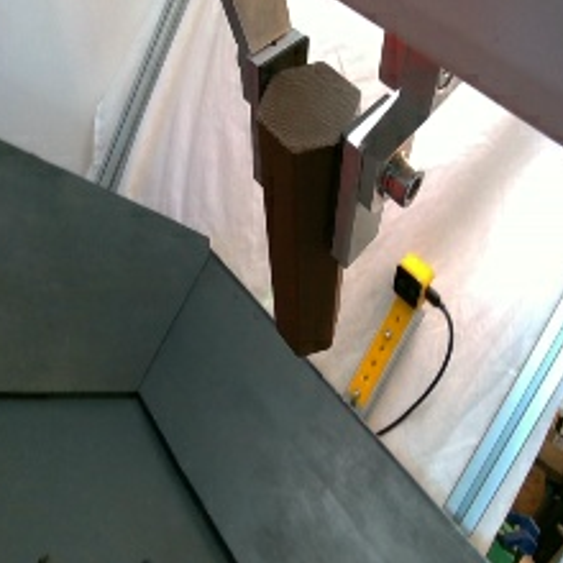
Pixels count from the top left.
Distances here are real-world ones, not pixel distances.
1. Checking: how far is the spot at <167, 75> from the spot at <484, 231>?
75.7 cm
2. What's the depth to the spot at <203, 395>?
54.3 cm
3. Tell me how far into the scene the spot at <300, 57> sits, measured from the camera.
13.4 cm
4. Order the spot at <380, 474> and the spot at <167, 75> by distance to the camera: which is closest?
the spot at <380, 474>
